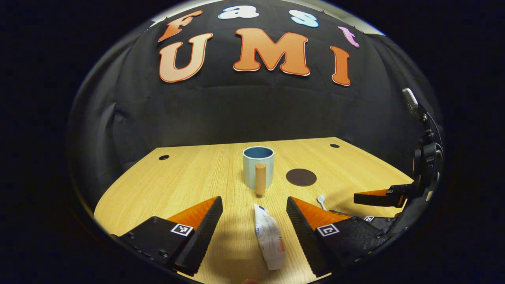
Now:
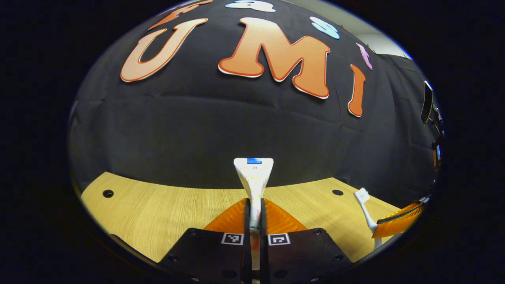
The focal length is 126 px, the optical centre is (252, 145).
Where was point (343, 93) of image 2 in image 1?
[325, 69]
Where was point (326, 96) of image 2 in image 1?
[308, 73]
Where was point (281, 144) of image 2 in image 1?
[281, 109]
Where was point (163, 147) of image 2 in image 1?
[207, 118]
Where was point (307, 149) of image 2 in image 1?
[303, 111]
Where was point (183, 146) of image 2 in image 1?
[220, 116]
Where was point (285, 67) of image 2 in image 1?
[273, 60]
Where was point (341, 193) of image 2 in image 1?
[338, 146]
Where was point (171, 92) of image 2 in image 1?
[207, 86]
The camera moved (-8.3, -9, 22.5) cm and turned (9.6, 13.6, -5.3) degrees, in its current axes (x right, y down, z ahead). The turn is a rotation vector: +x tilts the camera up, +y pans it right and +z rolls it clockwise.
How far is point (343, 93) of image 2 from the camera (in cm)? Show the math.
Same point in image 1: (325, 69)
Lens distortion: too large to triangulate
Depth by eye ≈ 39.2 cm
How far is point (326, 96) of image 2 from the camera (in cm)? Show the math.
Same point in image 1: (308, 73)
Lens distortion: too large to triangulate
Depth by eye ≈ 37.7 cm
